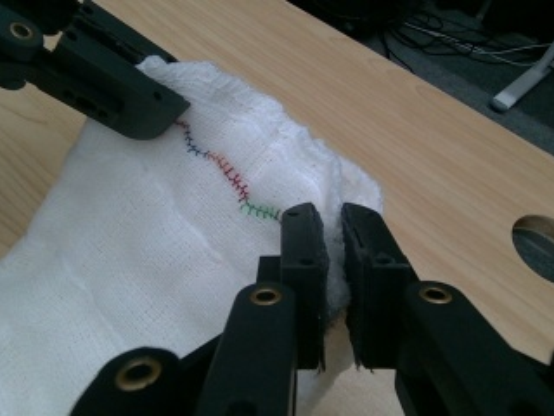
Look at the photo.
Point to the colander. not visible
